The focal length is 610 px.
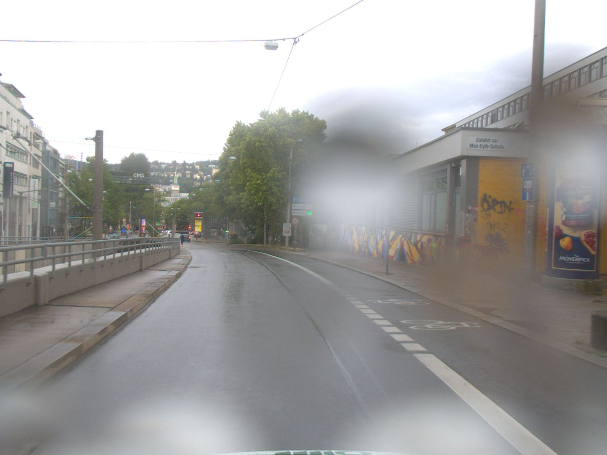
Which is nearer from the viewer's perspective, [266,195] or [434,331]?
[434,331]

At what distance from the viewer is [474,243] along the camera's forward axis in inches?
807

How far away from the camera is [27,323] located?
343 inches

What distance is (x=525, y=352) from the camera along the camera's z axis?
781 centimetres

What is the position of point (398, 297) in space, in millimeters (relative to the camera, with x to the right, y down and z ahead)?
(2154, 1514, 13977)

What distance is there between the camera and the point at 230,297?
1377 centimetres

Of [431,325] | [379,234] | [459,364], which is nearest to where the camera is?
[459,364]

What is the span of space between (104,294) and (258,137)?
4748 centimetres

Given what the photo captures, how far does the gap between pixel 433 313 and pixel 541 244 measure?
35.1ft

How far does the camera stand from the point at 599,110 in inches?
1160

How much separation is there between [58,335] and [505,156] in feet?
53.8

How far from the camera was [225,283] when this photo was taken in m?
17.8

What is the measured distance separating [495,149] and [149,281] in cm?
1182

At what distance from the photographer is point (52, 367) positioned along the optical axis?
6.12 m

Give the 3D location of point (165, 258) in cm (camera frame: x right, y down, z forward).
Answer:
(-623, 135, 2763)

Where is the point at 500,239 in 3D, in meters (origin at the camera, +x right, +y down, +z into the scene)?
(6.56, 0.38, 20.50)

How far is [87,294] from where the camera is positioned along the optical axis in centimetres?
1255

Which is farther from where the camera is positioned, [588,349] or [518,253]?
[518,253]

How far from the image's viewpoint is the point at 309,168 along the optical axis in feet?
187

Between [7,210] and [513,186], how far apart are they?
6953cm

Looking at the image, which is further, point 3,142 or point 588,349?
point 3,142

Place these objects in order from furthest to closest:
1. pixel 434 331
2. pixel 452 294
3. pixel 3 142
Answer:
pixel 3 142 > pixel 452 294 > pixel 434 331

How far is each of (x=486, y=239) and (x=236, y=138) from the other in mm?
52600
